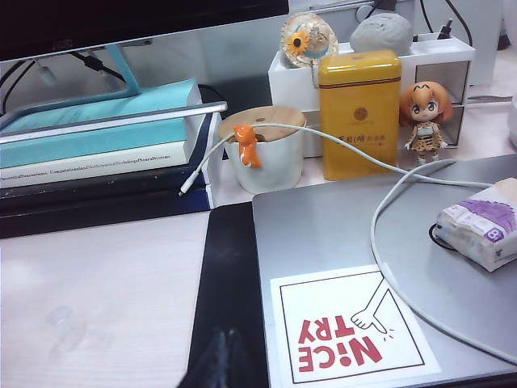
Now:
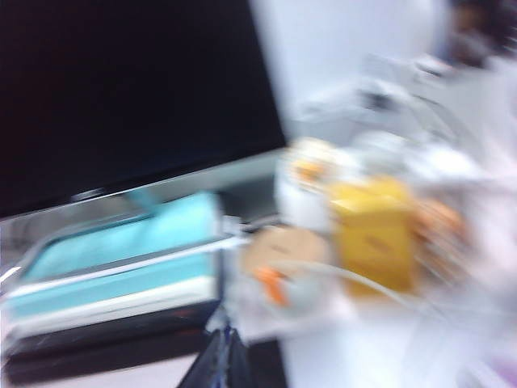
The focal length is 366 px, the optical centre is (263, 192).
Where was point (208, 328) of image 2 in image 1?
[184, 190]
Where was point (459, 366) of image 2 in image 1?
[431, 219]
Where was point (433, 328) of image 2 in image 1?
[409, 193]
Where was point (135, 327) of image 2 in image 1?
[106, 185]
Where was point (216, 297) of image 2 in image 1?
[193, 161]
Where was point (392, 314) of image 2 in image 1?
[369, 183]
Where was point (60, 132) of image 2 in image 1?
out of view
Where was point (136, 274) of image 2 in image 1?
[110, 131]
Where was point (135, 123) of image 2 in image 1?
out of view
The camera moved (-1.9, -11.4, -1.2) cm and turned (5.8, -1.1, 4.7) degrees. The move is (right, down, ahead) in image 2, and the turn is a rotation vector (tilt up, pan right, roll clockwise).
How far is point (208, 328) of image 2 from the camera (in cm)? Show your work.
In image 1: (184, 190)
Lens distortion: small
Corrected for the turn = (184, 190) rotated by (-5.8, 1.1, -4.7) degrees = (193, 233)
Disparity in y = 233 - 328 = -95 px
Pixels from centre = 233 - 192 = 41 px
Depth = (focal length * move down - pixels from centre * move ahead) / disparity = (366 * (-11.4) - 41 * (-1.2)) / (-95) = (-4172.4 - (-49.2)) / (-95) = -4123.2 / (-95) = 43.4 cm
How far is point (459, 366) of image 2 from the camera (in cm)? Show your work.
In image 1: (431, 219)
Lens distortion: small
Corrected for the turn = (431, 219) rotated by (-5.8, 1.1, -4.7) degrees = (445, 243)
Disparity in y = 243 - 366 = -123 px
Pixels from centre = 243 - 192 = 51 px
Depth = (focal length * move down - pixels from centre * move ahead) / disparity = (366 * (-11.4) - 51 * (-1.2)) / (-123) = (-4172.4 - (-61.2)) / (-123) = -4111.2 / (-123) = 33.4 cm
